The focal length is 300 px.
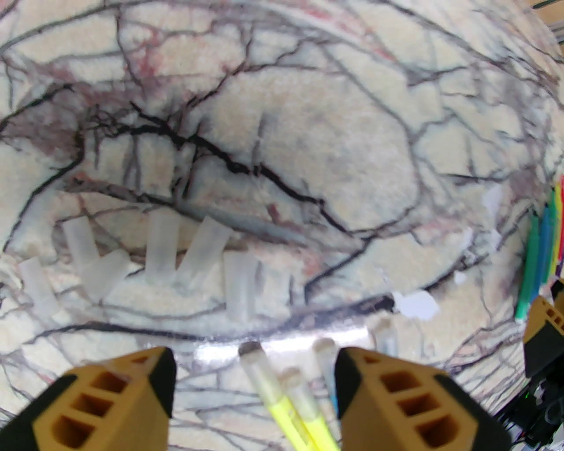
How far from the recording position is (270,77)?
0.487 feet

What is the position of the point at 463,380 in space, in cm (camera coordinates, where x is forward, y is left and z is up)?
(19.7, -20.9, -16.5)

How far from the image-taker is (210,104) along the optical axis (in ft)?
0.476

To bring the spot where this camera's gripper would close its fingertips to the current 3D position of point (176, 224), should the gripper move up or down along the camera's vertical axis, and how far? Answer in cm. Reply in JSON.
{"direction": "up", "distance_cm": 4.1}

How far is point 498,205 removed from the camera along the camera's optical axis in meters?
0.184

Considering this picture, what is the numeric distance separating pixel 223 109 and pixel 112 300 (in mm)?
120

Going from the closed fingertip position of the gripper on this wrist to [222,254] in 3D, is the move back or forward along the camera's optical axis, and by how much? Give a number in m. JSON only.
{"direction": "forward", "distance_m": 0.060}

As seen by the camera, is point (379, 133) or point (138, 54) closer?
point (138, 54)

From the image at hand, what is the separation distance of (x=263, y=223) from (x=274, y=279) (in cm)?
3.1

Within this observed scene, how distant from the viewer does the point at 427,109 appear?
6.50 inches

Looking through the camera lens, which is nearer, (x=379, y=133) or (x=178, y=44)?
(x=178, y=44)

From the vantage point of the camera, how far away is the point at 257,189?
15.2 cm

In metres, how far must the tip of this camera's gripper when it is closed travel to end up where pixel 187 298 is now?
0.067

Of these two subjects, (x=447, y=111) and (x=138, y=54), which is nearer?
(x=138, y=54)

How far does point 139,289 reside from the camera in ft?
0.481

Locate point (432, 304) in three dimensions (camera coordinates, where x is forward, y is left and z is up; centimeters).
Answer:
(17.7, -12.9, -6.4)

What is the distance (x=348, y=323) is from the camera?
0.167 m

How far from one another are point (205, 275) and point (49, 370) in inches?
5.50

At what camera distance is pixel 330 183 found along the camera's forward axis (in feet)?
0.518

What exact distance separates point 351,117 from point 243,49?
7.3cm

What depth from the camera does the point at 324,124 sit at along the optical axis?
0.155m

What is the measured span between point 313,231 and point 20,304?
192mm

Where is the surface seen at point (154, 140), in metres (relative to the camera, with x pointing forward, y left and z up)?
(0.142, 0.052, 0.039)

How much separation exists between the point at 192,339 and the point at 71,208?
100mm

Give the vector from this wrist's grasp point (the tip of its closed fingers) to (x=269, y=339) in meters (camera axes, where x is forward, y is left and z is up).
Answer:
(0.068, -0.013, -0.025)
